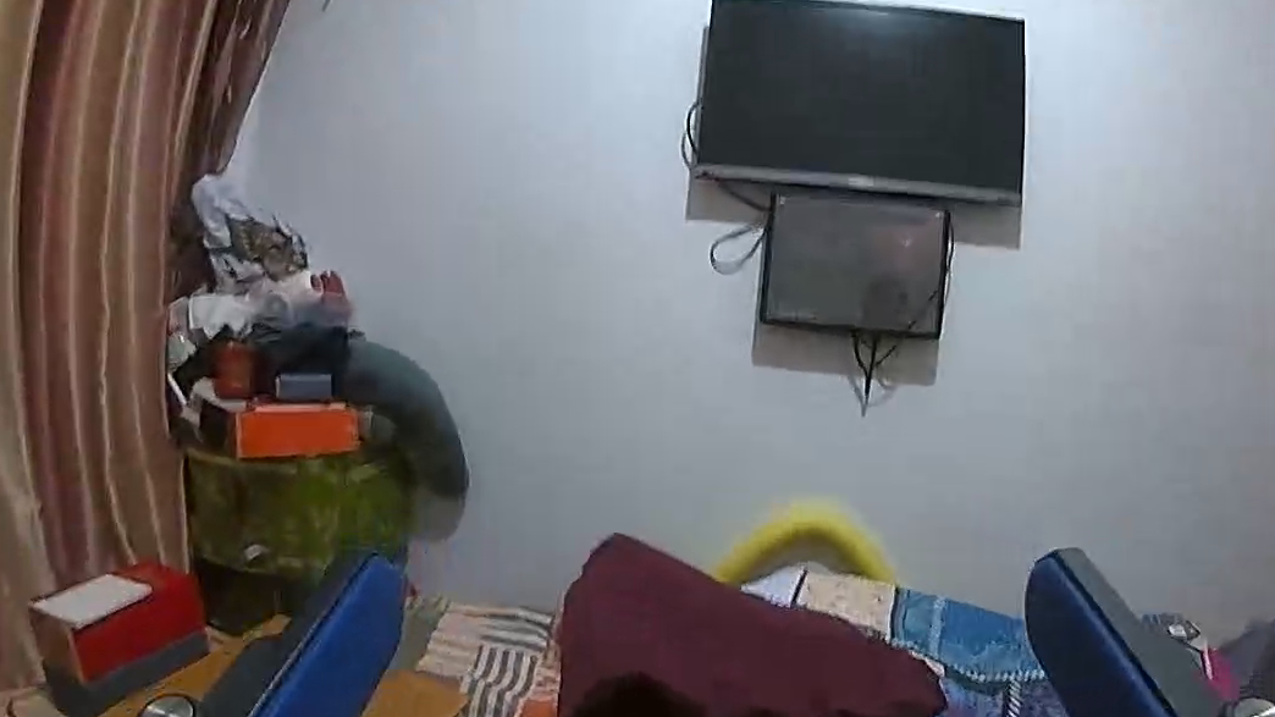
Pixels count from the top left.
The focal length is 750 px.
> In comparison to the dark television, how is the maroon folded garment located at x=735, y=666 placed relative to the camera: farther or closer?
closer
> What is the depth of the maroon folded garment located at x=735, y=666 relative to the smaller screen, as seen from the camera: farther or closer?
closer
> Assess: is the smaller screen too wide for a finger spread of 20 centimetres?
yes
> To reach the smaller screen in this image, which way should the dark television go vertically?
down
